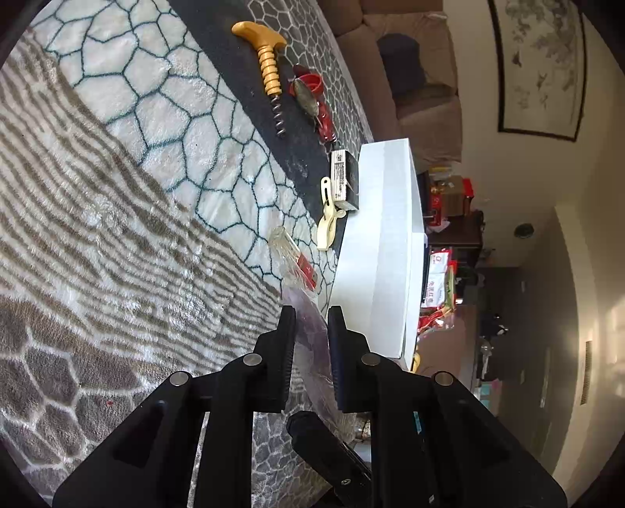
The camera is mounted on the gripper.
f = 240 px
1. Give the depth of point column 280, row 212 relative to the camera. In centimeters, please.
In camera coordinates, point column 280, row 212 has a depth of 20.4 cm.
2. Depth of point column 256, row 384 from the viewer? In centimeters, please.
From the viewpoint of this photo, point column 256, row 384 is 7.3 cm away.
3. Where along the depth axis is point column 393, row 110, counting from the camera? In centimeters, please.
Along the camera's viewing axis, point column 393, row 110 is 111.9 cm out.
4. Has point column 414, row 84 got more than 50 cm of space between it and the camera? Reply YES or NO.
YES.
